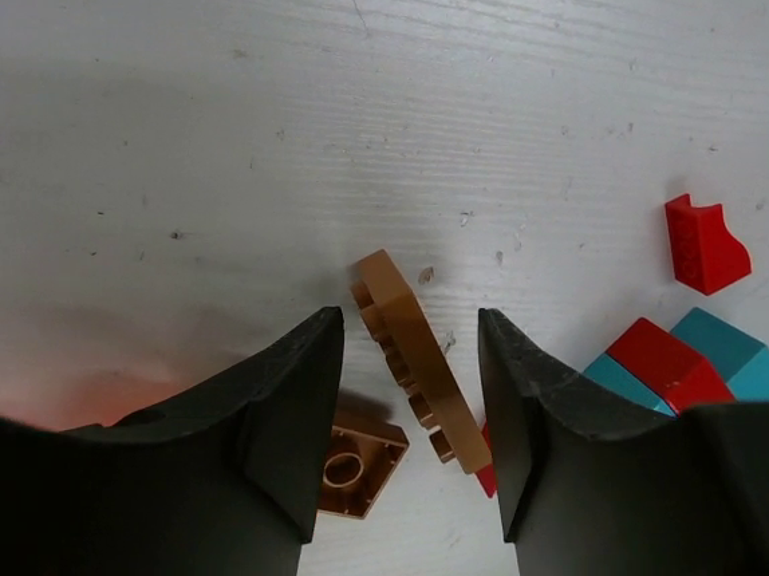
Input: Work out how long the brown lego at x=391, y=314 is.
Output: 6.9cm
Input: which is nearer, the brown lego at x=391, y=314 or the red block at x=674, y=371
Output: The brown lego
